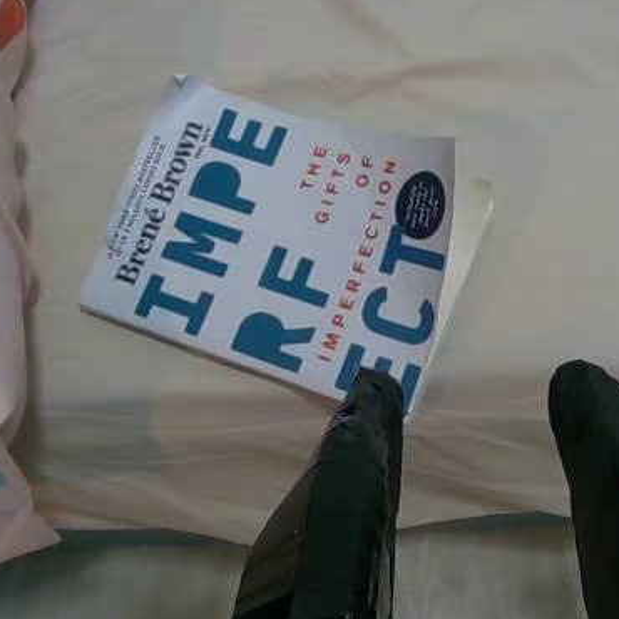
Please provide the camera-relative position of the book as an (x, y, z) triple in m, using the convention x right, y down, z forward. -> (-0.069, -0.047, 0.376)
